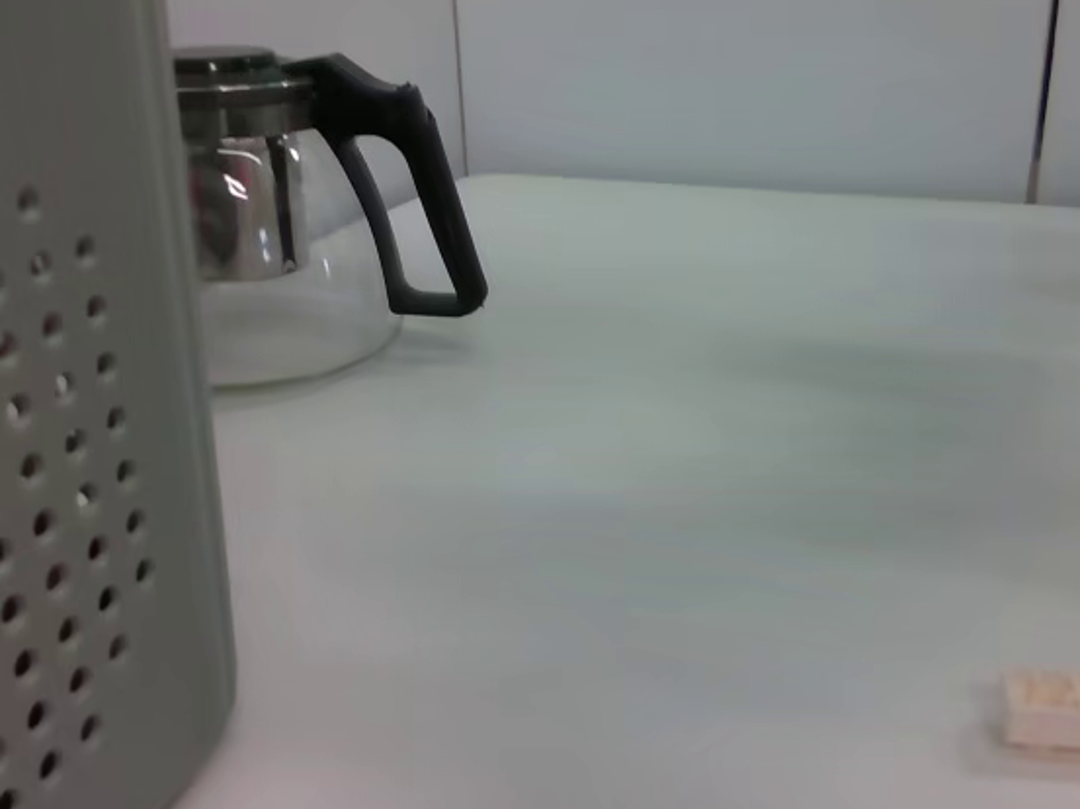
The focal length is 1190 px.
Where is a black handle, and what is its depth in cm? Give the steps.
Position in the image: (354, 106)
Opposite edges: (342, 56), (459, 316)
Size in pixels = sqrt((459 - 342)^2 + (316 - 56)^2) = 285 px
True size: about 10.9 cm
Distance from the camera = focal length * true size / size in pixels = 1190 * 10.9 / 285 = 45.5 cm
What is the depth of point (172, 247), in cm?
22.2
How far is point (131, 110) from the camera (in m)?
0.207
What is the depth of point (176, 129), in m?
0.223
